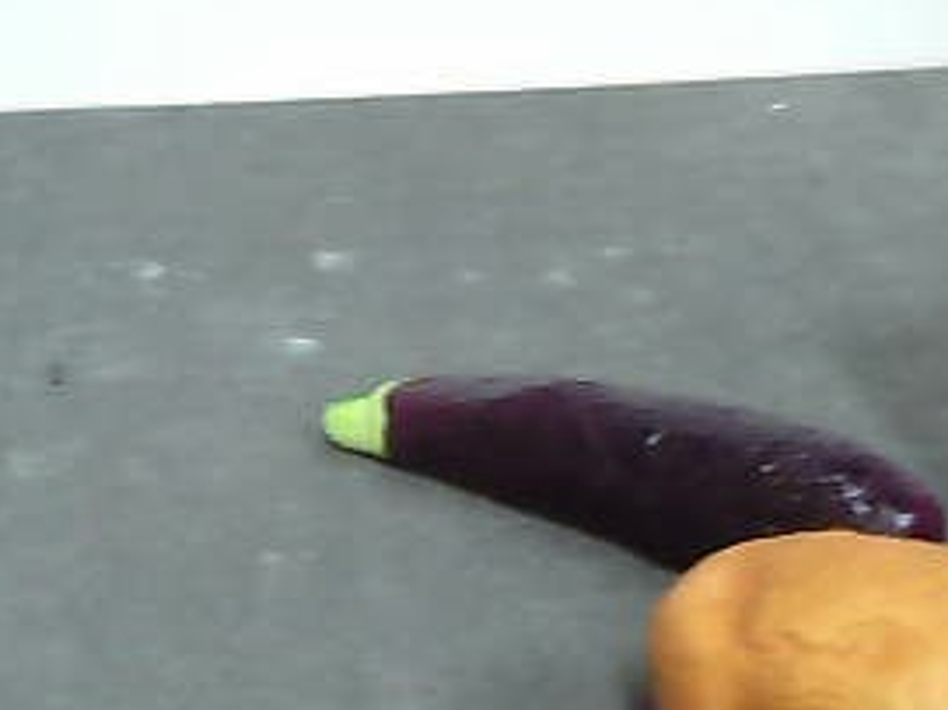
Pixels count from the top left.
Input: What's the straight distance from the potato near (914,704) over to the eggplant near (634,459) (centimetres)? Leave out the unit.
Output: 13.0
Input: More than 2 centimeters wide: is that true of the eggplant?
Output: Yes.
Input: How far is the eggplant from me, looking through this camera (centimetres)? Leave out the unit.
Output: 38.7
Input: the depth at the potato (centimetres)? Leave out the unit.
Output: 27.0
